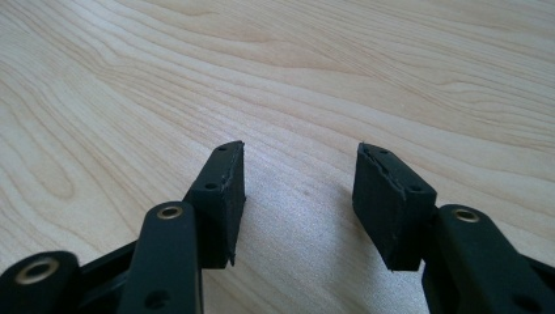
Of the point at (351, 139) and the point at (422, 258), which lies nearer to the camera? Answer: point at (422, 258)
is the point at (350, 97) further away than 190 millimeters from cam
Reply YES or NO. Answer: NO
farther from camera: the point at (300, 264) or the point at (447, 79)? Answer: point at (447, 79)
